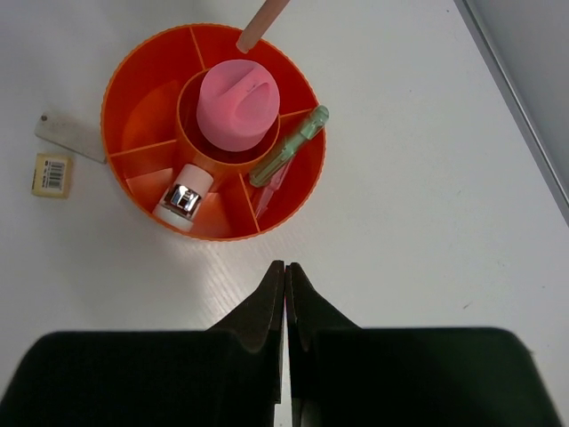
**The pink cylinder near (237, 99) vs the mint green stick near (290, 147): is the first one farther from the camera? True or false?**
False.

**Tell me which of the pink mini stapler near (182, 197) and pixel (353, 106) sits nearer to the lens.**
It's the pink mini stapler near (182, 197).

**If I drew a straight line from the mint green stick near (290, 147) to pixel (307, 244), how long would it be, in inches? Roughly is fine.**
Somewhere around 5 inches.

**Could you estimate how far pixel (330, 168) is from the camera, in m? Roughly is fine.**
I'd estimate 0.36 meters.

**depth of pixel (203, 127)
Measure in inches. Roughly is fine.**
Roughly 8 inches.

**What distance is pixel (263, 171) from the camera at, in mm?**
Estimated at 270 millimeters.

